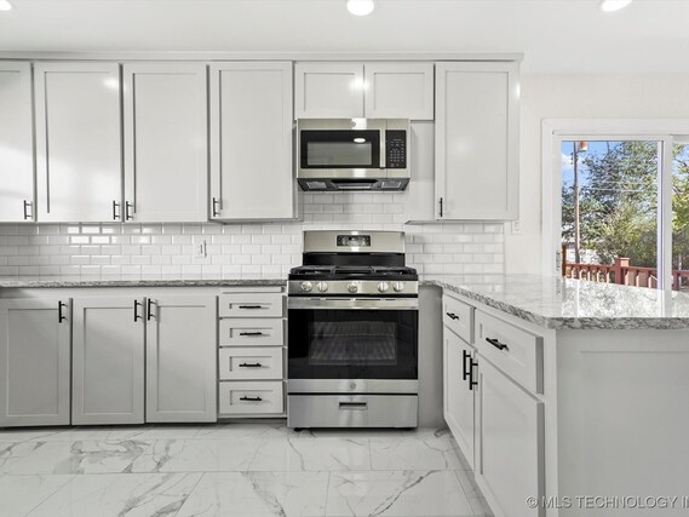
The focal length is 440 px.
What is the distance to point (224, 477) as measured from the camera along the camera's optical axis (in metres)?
2.06

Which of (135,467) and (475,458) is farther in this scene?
(135,467)

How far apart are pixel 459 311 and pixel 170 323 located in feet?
5.48

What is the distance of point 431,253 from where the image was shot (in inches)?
125

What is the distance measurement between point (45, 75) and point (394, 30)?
2237 millimetres

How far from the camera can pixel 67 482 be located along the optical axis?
205 centimetres

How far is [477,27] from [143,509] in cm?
293

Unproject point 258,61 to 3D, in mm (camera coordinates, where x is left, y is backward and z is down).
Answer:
(553, -2886, -1275)

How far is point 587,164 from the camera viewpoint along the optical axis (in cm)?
332

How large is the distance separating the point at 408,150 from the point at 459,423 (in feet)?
5.28

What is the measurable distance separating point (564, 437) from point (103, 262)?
3148 mm

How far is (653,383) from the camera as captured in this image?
1.04 meters

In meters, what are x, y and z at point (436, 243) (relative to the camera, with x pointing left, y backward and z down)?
(-0.67, -3.19, -0.11)

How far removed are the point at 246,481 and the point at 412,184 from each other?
1.96 metres

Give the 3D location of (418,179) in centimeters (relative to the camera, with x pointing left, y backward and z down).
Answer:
(-49, -292, -52)

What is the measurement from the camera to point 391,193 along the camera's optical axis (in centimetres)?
318

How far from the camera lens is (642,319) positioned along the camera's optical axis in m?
1.01

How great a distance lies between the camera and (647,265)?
3.34 metres

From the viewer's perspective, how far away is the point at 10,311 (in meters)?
2.63

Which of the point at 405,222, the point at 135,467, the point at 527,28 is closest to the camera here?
the point at 135,467

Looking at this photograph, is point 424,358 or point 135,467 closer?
point 135,467

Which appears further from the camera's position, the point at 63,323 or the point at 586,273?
the point at 586,273

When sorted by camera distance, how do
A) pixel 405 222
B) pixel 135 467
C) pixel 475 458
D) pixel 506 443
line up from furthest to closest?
pixel 405 222 > pixel 135 467 > pixel 475 458 > pixel 506 443
